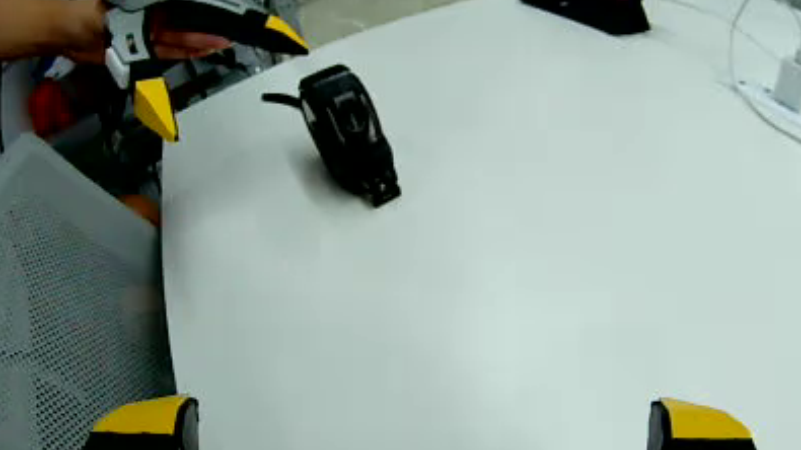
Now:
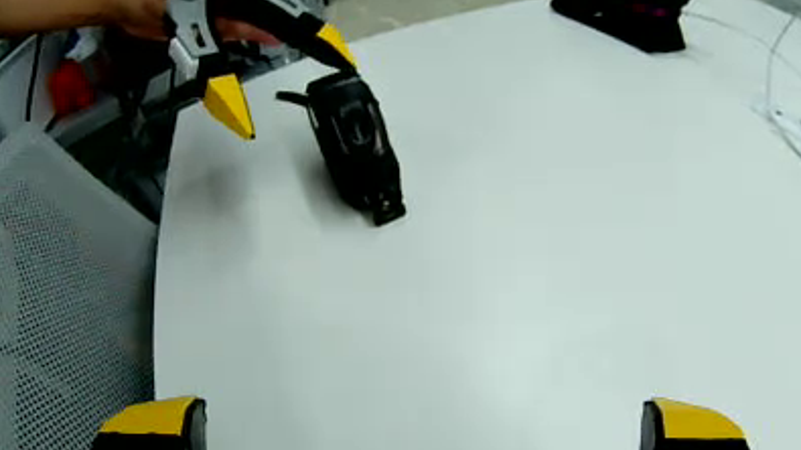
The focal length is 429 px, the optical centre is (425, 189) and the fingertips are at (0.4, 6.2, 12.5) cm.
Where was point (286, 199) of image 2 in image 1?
[284, 191]
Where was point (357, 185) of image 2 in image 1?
[353, 172]
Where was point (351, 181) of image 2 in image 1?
[347, 169]
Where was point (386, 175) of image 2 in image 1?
[380, 160]
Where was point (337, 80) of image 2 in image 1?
[327, 75]
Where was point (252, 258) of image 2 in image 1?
[252, 253]
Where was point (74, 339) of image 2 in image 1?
[88, 344]
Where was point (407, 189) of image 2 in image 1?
[400, 173]
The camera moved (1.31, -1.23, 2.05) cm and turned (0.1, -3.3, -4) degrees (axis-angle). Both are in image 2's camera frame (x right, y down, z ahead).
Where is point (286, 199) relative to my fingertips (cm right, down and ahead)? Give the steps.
Match in image 1: (284, 191)
Lens distortion: small
Without the rotation = (284, 191) rotated by (-0.1, 3.3, 4) degrees = (311, 183)
Shift in x = 311 - 286 = 25 px
Pixels from centre = 311 - 425 = -114 px
Depth = (focal length * move right - pixels from centre * move ahead) / shift = (429 * 1.31 - (-114) * 2.05) / 25 = (561.99 - (-233.7)) / 25 = 795.69 / 25 = 31.8 cm
Right of the camera ≈ -10.7 cm
Down from the camera ≈ 0.8 cm
From the fingertips = (right, down, depth) - fingertips = (-10.7, 0.8, 31.8) - (0.4, 6.2, 12.5) = (-11.1, -5.4, 19.3) cm
Is that point where the fingertips would close? no
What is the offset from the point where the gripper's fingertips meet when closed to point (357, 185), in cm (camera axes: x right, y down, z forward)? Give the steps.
Match in image 1: (353, 172)
Lens distortion: small
Without the rotation = (353, 172) rotated by (-0.1, 3.3, 4) degrees = (379, 169)
Shift in x = 379 - 357 = 22 px
Pixels from centre = 379 - 425 = -46 px
Depth = (focal length * move right - pixels from centre * move ahead) / shift = (429 * 1.31 - (-46) * 2.05) / 22 = (561.99 - (-94.3)) / 22 = 656.29 / 22 = 29.8 cm
Right of the camera = (x - centre x) * depth / focal length = (357 - 425) * 29.8 / 429 = -4.7 cm
Down from the camera = (y - centre y) * depth / focal length = (185 - 189) * 29.8 / 429 = -0.3 cm
From the fingertips = (right, down, depth) - fingertips = (-4.7, -0.3, 29.8) - (0.4, 6.2, 12.5) = (-5.1, -6.5, 17.3) cm
Is that point where the fingertips would close? no
